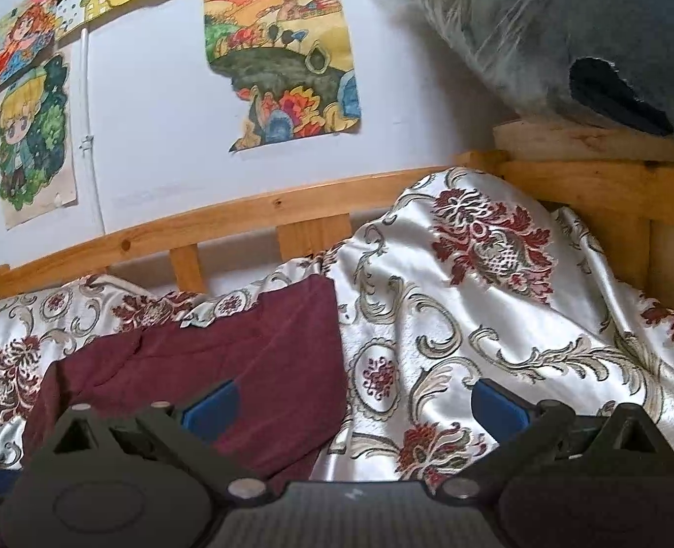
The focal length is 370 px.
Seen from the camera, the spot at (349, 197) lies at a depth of 56 cm.
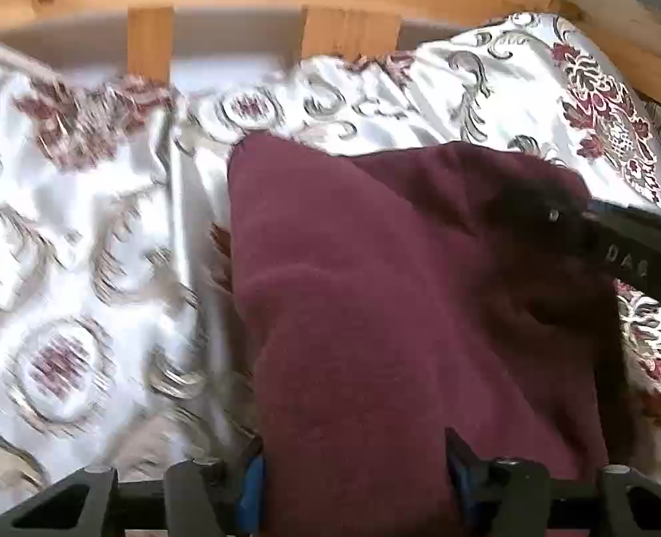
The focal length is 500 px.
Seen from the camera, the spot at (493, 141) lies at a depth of 43 cm.
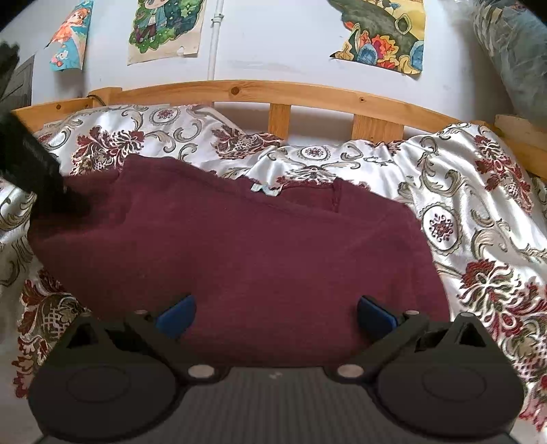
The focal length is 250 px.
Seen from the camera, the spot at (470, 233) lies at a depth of 23 cm.
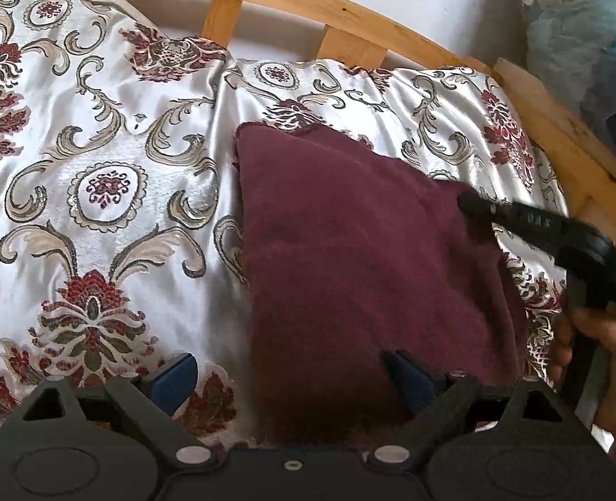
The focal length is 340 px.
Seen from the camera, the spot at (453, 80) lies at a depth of 44 cm.
